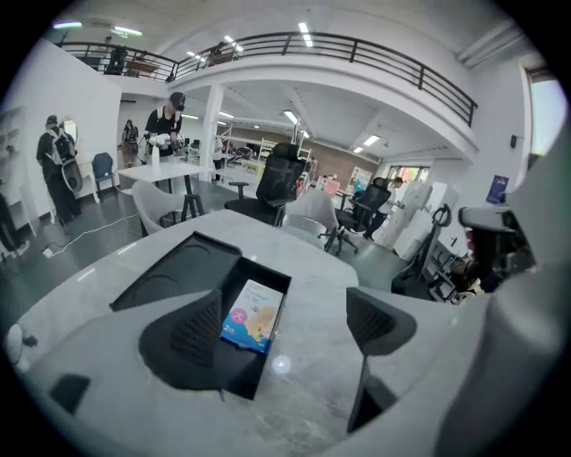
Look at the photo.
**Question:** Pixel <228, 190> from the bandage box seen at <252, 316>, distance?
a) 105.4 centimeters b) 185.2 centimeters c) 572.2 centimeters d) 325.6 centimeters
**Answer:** d

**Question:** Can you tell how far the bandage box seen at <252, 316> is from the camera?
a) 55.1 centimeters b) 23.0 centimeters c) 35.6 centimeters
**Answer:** b

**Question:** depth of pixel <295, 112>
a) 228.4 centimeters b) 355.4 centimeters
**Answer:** b

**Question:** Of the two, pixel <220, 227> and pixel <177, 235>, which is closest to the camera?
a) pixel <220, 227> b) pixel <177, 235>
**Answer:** b

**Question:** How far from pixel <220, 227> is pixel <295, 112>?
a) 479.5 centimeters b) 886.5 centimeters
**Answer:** a

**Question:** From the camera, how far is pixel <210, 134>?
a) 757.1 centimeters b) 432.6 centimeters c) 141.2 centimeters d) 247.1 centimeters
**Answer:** d

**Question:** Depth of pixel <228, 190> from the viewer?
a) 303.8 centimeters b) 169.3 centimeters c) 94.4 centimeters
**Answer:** a

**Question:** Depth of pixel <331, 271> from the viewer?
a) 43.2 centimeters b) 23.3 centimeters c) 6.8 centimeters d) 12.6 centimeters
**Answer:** a

